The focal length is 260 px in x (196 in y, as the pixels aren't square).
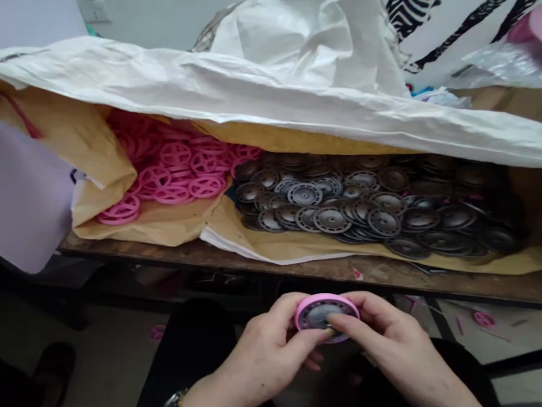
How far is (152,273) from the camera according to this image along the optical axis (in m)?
0.995

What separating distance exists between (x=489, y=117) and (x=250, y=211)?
338 mm

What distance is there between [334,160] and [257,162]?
15.4 cm

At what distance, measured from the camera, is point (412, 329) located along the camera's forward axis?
0.776 feet

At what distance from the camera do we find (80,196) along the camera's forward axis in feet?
1.237

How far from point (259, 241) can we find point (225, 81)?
280 millimetres

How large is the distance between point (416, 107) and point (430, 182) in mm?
252

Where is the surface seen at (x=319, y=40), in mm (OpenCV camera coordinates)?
(101, -460, 569)

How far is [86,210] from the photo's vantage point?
1.224 feet

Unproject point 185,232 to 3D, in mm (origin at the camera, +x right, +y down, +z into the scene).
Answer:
(-130, 57, 373)

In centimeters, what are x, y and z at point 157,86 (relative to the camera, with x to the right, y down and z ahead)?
(-11.1, -15.1, 24.5)

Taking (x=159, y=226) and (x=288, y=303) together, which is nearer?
(x=288, y=303)

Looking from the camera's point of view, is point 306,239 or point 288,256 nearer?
point 288,256

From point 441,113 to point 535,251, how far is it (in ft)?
1.056

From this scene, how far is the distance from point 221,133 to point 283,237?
0.775 ft

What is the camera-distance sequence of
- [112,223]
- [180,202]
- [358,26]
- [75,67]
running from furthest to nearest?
1. [358,26]
2. [180,202]
3. [112,223]
4. [75,67]

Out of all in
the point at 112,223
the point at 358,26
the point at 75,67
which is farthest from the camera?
the point at 358,26

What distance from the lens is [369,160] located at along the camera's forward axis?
1.596 ft

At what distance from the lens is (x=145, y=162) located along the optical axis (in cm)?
53.5

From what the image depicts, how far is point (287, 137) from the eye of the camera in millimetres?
380

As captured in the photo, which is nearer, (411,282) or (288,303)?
(288,303)

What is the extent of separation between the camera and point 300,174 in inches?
18.93

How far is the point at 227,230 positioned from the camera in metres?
0.358
